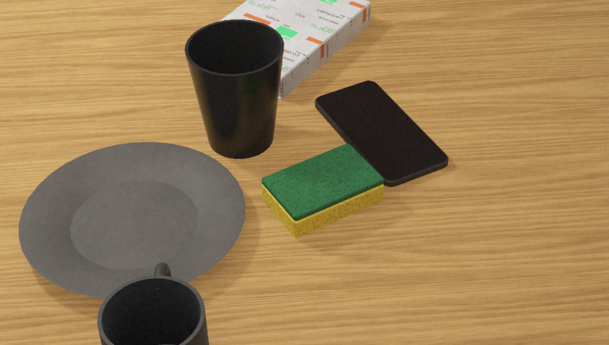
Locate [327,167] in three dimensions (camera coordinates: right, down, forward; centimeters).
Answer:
(2.1, -0.4, 94.7)

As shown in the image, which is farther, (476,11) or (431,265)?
(476,11)

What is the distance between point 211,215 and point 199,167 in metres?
0.06

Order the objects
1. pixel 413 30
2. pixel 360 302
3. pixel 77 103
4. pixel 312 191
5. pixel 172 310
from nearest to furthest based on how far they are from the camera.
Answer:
pixel 172 310 → pixel 360 302 → pixel 312 191 → pixel 77 103 → pixel 413 30

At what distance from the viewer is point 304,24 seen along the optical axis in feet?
3.69

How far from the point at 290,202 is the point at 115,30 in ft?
1.22

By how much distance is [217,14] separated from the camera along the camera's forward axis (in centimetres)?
119.0

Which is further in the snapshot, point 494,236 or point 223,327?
point 494,236

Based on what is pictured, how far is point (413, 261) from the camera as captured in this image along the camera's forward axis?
0.90 meters

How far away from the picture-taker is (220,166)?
969 millimetres

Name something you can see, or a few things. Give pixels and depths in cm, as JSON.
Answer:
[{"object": "sponge", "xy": [322, 190], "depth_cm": 92.5}, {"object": "phone", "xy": [381, 132], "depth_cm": 101.4}]

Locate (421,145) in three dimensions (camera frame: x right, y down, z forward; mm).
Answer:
(112, -26, 999)

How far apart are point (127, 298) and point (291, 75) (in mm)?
366

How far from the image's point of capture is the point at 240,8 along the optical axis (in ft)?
3.77

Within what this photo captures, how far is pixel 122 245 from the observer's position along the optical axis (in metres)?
0.91

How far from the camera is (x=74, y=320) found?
0.85m

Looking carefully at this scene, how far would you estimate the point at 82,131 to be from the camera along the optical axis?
40.74 inches

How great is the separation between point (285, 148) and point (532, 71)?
0.937 ft
